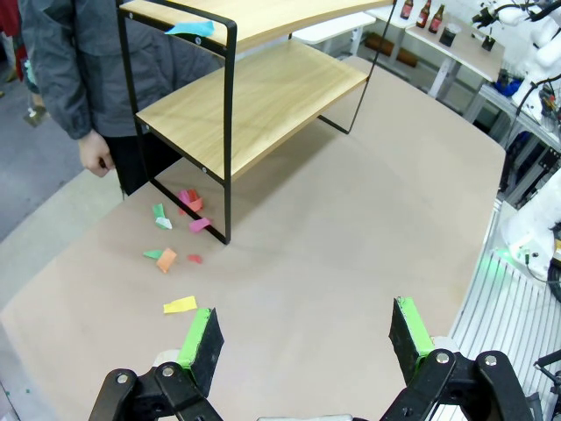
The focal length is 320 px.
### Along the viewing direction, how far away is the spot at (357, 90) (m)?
0.844

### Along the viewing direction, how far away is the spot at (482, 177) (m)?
0.721

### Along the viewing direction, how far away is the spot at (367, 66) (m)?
0.952

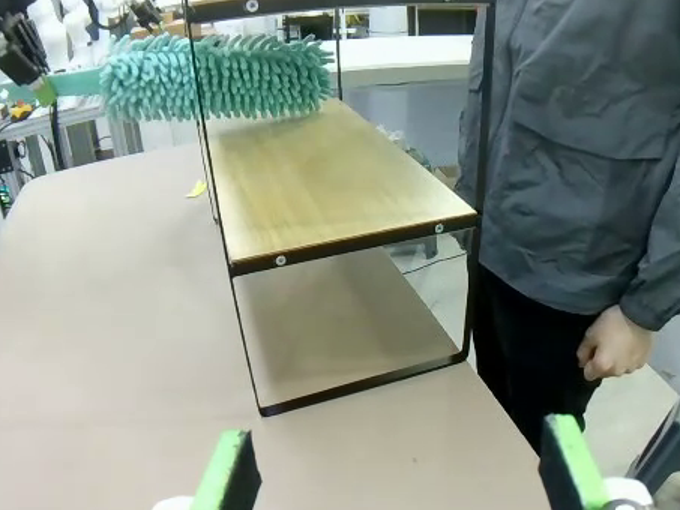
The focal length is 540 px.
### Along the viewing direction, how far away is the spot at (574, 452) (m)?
0.110

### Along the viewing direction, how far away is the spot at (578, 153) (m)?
0.554

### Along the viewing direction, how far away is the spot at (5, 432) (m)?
0.449

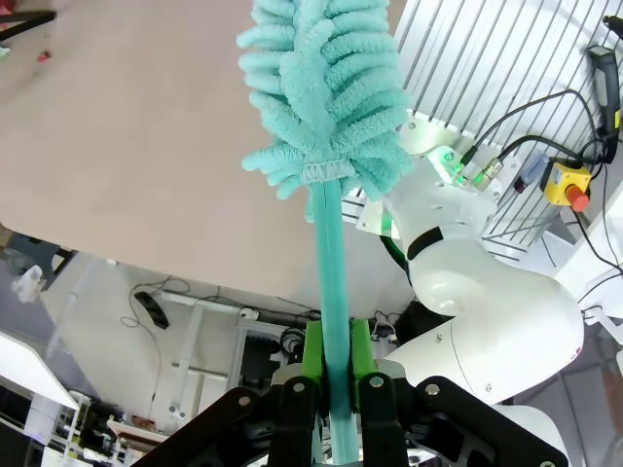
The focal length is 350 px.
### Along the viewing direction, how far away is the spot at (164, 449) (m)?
0.077

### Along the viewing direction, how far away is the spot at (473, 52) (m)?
0.440

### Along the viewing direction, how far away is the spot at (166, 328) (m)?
2.267

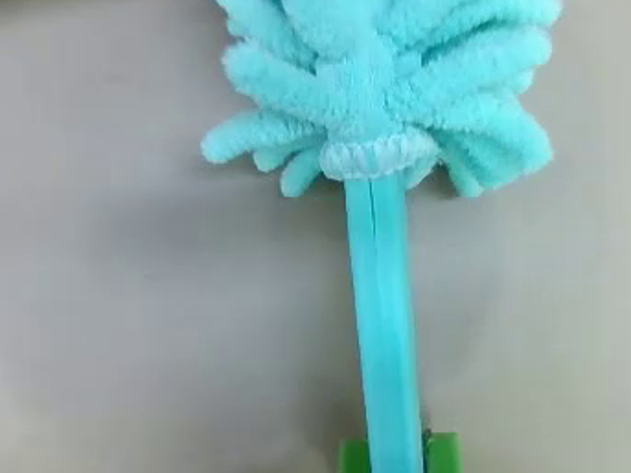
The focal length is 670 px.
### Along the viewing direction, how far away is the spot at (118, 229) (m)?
0.162

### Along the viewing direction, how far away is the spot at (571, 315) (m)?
0.170

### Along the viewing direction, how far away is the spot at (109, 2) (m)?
0.161

